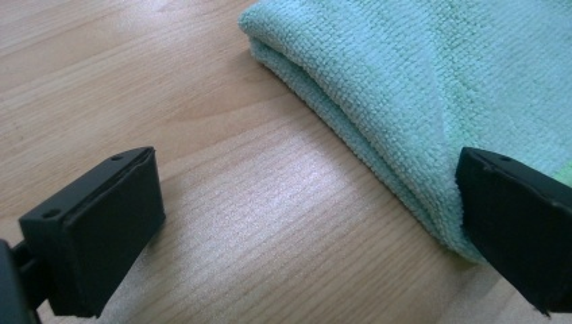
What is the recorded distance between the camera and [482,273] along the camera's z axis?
0.305ft

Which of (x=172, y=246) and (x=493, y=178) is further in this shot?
(x=172, y=246)

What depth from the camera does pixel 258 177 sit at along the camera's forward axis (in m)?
0.102

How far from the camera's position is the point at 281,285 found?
3.49 inches

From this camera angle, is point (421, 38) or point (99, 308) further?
point (421, 38)

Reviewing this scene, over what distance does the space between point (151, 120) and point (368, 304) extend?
9.7 centimetres

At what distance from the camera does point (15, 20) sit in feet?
0.409

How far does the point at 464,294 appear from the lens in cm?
9.0

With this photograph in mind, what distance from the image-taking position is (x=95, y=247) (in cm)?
6.0

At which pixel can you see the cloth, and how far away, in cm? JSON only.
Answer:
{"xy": [417, 87], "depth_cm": 8.9}

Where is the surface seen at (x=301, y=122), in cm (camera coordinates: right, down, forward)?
(0.6, -1.5, 11.2)

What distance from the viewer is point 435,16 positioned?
9.8cm

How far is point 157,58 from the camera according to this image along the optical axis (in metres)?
0.121

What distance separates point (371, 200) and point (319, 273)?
0.030 m

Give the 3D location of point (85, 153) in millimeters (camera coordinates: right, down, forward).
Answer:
(-70, -3, 102)

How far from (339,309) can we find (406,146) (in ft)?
0.170

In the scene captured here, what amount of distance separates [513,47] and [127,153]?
129 mm
